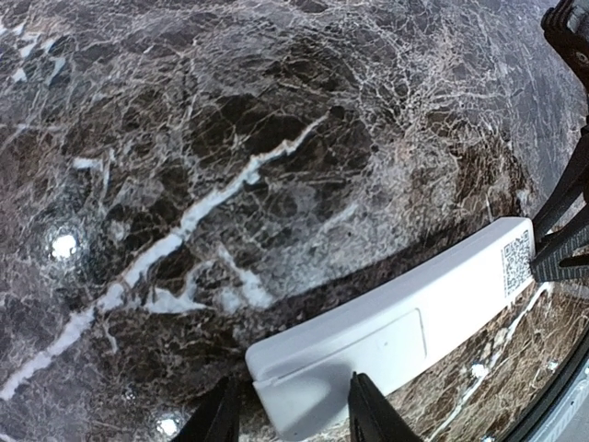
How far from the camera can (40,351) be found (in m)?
0.08

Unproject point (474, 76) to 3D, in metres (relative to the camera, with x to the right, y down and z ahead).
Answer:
(0.103, -0.080, 0.140)

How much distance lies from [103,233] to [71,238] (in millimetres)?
12

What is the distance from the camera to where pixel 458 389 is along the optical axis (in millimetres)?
140

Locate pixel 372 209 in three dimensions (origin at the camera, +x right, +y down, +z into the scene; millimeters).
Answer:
(33, -5, 120)

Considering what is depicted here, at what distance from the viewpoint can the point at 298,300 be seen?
0.11 metres

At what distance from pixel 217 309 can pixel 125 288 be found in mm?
32

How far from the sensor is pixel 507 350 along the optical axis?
15.2 cm

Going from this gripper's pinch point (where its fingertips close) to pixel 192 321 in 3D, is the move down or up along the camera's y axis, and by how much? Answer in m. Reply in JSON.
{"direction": "up", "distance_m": 0.020}

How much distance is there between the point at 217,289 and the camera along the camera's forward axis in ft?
0.34

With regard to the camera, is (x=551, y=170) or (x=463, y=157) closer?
(x=463, y=157)

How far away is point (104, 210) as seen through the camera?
93mm

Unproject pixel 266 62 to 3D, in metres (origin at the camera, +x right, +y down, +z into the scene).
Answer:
(-0.008, -0.059, 0.107)

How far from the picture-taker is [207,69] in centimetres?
10.1

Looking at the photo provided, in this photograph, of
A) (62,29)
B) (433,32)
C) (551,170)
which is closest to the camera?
(62,29)

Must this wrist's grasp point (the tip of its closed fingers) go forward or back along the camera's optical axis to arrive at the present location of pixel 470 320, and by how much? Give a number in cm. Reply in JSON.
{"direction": "forward", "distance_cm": 1.9}

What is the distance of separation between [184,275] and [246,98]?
0.213ft

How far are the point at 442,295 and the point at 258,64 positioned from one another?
10.9cm

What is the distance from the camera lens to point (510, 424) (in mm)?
163

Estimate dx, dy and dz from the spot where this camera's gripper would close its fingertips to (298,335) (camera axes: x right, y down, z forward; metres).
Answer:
(0.002, -0.016, 0.008)

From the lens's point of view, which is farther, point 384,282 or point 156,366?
point 384,282

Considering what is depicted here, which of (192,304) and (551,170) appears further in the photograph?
(551,170)

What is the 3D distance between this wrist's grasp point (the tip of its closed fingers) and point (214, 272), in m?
0.05

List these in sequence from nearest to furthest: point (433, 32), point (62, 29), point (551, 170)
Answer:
point (62, 29) < point (433, 32) < point (551, 170)

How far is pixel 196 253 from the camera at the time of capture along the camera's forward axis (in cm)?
10.2

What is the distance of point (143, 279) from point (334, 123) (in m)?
0.09

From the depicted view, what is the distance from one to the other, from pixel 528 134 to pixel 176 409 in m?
0.24
